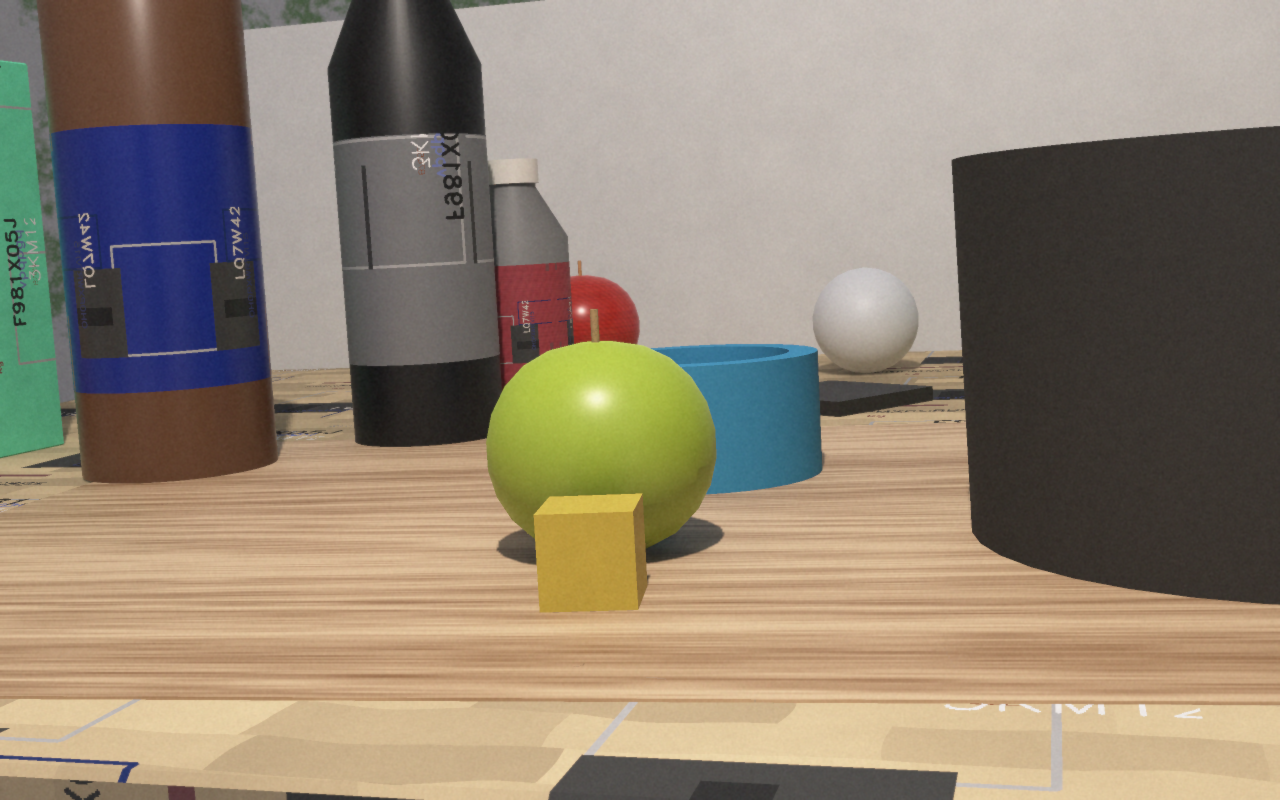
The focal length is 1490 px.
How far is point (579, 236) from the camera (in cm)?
116.1
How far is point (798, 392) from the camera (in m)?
0.567
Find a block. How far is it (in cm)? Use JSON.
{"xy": [591, 553], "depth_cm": 39.0}
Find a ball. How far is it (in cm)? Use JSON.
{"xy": [865, 320], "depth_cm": 93.0}
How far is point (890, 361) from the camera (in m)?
0.948
